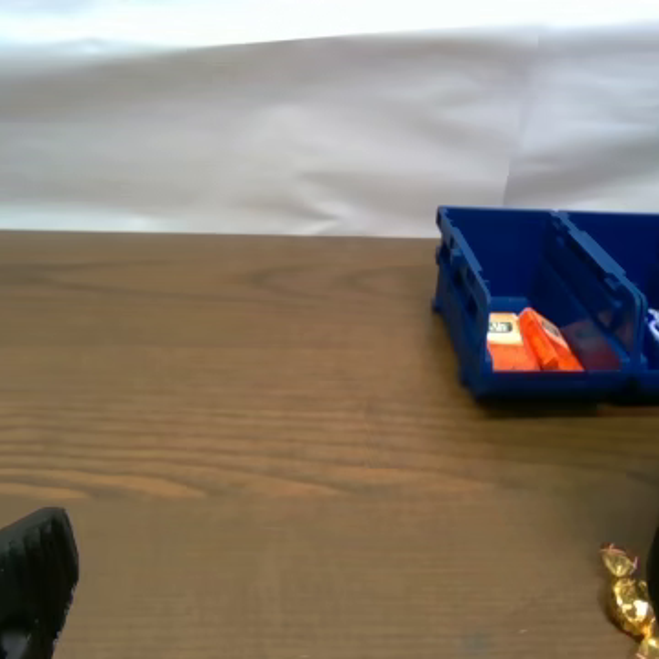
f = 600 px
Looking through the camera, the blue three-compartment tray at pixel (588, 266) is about 41.6 centimetres away.
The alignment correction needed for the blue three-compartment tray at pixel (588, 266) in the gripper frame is 14.7 centimetres to the right and 7.1 centimetres down.
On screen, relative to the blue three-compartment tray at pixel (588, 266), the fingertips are lower.
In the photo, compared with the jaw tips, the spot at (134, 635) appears lower.
